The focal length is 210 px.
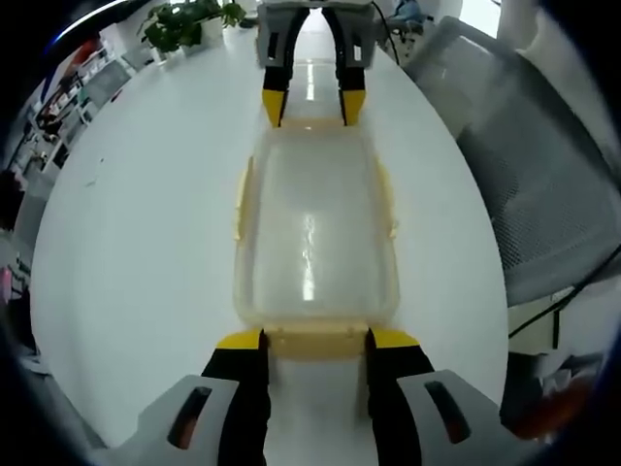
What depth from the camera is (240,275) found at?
140 mm

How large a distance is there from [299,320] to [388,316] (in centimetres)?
6.1

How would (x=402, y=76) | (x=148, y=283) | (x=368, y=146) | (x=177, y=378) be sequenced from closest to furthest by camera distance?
(x=177, y=378) < (x=148, y=283) < (x=368, y=146) < (x=402, y=76)

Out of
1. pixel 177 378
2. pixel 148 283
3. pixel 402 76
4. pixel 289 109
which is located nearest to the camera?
pixel 177 378

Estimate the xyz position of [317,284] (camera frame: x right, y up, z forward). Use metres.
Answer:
(0.001, -0.034, 0.134)

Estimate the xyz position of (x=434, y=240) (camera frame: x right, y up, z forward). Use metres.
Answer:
(0.098, -0.005, 0.150)

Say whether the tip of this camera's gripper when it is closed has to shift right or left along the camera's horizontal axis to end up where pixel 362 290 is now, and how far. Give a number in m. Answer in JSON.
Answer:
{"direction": "right", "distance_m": 0.034}

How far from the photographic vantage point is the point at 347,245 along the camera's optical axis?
14.7 centimetres

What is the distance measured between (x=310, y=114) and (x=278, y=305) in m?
0.201

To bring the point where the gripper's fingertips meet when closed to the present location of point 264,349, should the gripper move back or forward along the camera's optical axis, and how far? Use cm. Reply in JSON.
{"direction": "back", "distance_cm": 3.3}

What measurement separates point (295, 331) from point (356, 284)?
5.2 cm

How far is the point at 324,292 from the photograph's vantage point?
0.132 meters

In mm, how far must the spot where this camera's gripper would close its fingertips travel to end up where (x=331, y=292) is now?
19

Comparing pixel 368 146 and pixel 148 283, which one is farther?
pixel 368 146

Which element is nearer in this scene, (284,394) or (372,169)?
(284,394)

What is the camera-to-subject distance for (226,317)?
13.0 centimetres

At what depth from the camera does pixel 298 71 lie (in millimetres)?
260

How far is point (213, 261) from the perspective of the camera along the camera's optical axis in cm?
14.6

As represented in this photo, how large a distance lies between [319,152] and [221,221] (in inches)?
4.21

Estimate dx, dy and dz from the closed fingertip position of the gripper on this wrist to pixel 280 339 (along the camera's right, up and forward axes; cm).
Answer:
(-1.8, -1.2, -1.4)

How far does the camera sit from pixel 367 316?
0.125 meters

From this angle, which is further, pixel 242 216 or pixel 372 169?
pixel 372 169

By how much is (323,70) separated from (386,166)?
229mm

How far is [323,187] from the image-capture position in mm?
164

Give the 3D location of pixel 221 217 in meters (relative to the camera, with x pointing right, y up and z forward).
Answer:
(-0.078, 0.013, 0.159)

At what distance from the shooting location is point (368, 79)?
0.250 metres

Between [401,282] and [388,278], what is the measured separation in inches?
0.43
